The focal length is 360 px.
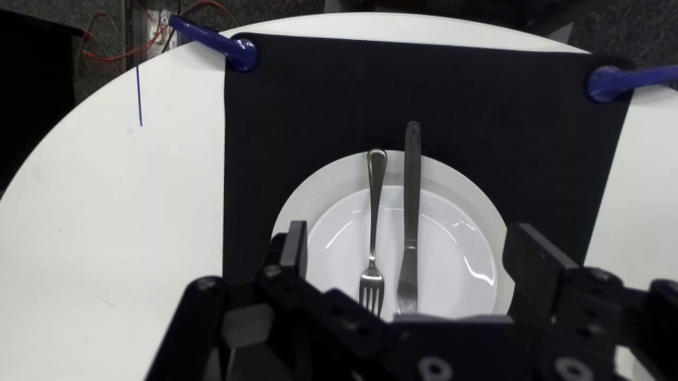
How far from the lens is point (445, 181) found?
0.336 m

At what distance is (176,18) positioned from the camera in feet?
1.140

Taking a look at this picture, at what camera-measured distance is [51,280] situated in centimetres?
48.2

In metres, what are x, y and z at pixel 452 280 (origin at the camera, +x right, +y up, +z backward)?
(0.118, -0.090, -0.360)

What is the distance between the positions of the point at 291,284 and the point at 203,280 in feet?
0.090

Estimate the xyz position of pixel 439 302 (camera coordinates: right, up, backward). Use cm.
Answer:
(10.7, -11.4, -36.6)

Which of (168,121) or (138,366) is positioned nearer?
(168,121)

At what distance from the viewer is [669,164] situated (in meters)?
0.312

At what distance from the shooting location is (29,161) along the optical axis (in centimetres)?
44.8

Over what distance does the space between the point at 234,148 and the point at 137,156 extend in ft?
0.402

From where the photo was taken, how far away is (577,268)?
11.6 centimetres

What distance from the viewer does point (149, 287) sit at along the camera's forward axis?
453 millimetres

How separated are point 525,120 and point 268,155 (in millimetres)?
250

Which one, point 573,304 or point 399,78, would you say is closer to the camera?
point 573,304

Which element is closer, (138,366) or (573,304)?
(573,304)

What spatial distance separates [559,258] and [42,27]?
1.491 meters

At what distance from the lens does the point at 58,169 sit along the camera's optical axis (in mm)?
443

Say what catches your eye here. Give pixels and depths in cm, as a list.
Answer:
- fork (374, 211): 35.7 cm
- knife (412, 186): 33.8 cm
